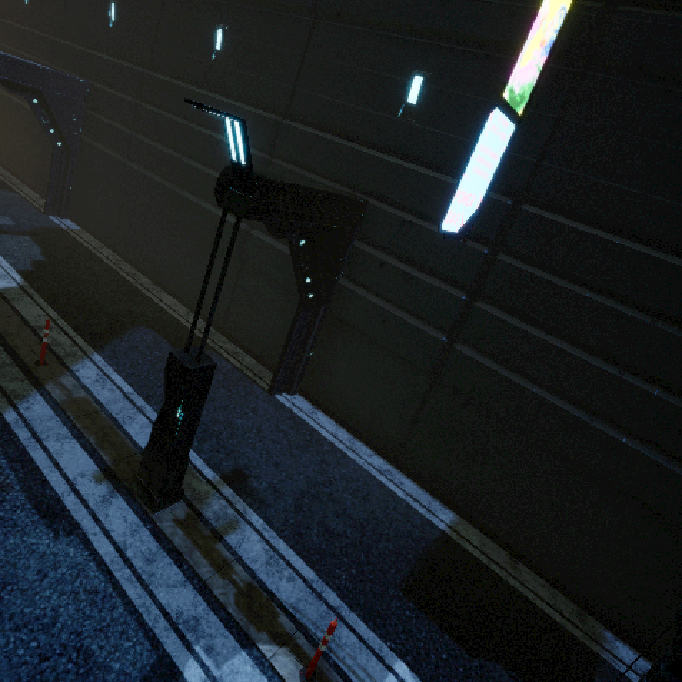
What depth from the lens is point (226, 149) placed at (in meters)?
11.6

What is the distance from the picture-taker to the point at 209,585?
625 cm

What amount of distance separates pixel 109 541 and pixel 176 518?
951mm

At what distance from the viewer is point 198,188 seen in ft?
40.8

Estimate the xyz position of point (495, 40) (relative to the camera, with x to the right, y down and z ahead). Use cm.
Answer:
(272, -532, 777)

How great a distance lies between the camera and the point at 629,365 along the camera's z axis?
7.49 metres

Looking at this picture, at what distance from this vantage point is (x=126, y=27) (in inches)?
538

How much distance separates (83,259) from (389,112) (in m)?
10.4

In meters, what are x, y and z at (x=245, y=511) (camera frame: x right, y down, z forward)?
(-1.56, 2.72, 7.59)

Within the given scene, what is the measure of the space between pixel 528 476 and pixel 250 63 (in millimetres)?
11394

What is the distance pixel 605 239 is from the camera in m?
7.35

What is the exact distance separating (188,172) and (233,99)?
94.1 inches

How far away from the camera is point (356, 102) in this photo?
9.62m

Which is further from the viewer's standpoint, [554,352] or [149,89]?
[149,89]

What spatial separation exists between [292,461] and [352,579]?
253 cm

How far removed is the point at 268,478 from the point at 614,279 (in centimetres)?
671

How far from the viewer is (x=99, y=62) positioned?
14.3m

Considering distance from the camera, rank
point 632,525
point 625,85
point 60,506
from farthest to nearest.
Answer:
point 632,525 → point 625,85 → point 60,506

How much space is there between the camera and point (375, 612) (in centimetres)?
687

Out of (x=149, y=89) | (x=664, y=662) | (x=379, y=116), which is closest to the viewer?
(x=664, y=662)

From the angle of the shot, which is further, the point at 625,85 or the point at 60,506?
the point at 625,85

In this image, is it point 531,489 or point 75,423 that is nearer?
point 75,423

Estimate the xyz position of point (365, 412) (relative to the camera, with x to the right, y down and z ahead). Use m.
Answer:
(0.53, 1.59, 10.60)
